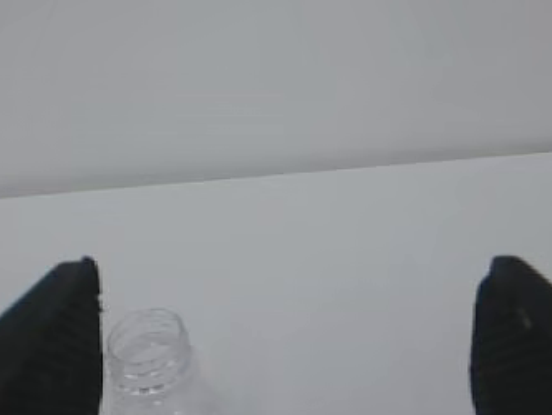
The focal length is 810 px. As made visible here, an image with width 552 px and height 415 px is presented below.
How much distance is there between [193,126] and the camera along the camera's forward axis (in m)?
0.64

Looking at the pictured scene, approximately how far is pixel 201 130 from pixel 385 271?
188mm

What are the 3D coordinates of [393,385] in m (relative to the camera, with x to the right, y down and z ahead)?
(0.067, 0.100, 0.478)

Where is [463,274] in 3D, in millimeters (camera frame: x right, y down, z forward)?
(123, 44, 541)

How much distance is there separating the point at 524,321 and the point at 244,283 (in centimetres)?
46.2

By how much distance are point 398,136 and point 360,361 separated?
216mm

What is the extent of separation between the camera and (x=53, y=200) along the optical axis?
657 mm

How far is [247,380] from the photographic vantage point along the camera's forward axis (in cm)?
49.3

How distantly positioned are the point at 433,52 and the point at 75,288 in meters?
0.52

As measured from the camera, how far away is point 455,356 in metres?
0.49

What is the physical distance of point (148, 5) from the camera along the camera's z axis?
0.56 meters

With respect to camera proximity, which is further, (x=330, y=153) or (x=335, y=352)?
(x=330, y=153)

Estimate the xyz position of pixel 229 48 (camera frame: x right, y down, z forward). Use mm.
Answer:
(-34, -116, 590)

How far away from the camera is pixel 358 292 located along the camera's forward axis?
540mm

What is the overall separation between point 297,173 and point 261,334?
6.81 inches

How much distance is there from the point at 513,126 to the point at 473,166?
47mm

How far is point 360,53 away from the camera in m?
0.59

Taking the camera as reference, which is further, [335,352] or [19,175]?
[19,175]

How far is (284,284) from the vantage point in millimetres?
552

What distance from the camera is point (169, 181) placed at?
67.2 centimetres
